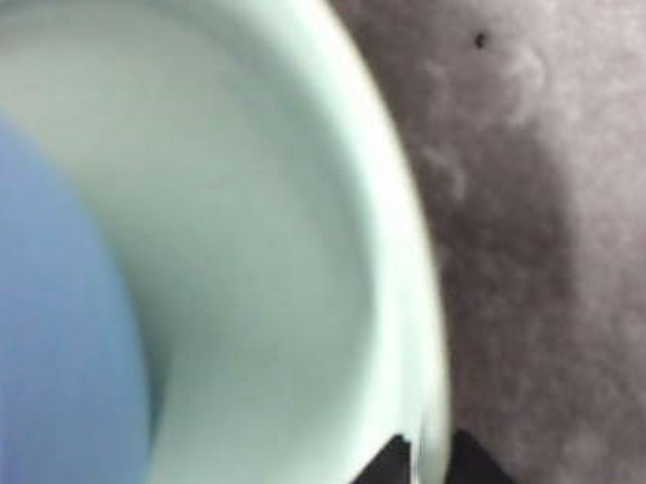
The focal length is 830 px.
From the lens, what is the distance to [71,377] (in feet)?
0.428

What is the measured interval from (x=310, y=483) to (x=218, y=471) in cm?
2.0

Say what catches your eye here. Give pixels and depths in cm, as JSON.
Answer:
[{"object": "green plate", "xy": [264, 225], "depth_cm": 15.7}]

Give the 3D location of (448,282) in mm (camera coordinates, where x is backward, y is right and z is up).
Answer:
(-141, 21, -7)

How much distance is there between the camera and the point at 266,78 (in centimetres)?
15.6

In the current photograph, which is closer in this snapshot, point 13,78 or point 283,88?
point 283,88

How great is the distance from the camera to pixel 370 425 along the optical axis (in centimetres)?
14.0

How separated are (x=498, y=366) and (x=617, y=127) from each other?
0.043 m

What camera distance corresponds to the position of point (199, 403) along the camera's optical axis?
0.161 m

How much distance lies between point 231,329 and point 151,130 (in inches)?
1.70

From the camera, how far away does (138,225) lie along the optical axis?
171mm

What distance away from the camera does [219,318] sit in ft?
0.526

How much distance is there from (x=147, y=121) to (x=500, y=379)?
0.086m

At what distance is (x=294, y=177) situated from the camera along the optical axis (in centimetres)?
15.3

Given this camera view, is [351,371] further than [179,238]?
No

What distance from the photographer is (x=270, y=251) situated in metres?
0.156

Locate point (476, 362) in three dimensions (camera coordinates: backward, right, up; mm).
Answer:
(-138, 26, -20)
